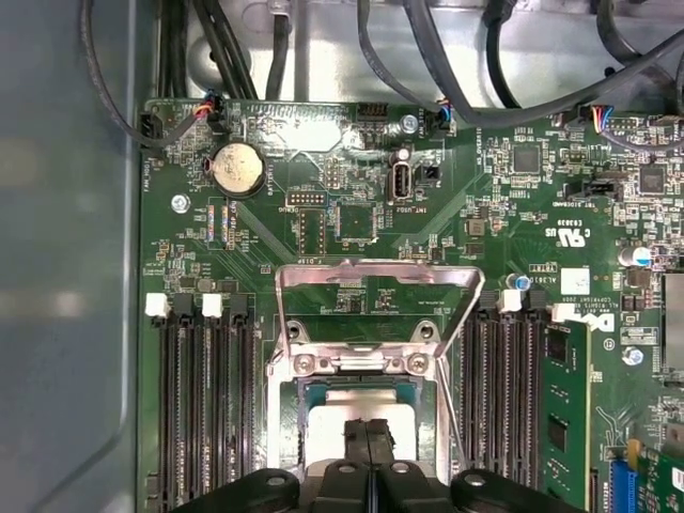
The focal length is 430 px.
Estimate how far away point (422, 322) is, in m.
0.179
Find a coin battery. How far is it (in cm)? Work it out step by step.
Position in the image: (237, 168)
Endpoints: (221, 146), (255, 191)
Size in pixels = sqrt((255 - 221)^2 + (191 - 146)^2) = 56 px
True size ≈ 2.2 cm
Distance from the camera = focal length * true size / size in pixels = 430 * 2.2 / 56 = 16.9 cm
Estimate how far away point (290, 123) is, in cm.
17.7
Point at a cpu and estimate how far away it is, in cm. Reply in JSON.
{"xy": [339, 412], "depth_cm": 16.8}
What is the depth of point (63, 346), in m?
0.126
